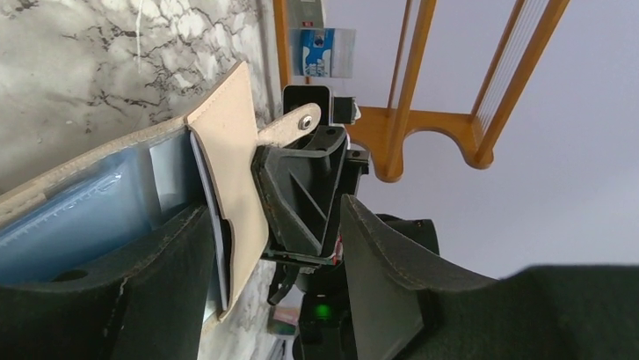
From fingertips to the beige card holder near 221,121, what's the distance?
approximately 0.038 m
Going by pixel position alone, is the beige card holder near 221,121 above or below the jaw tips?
above
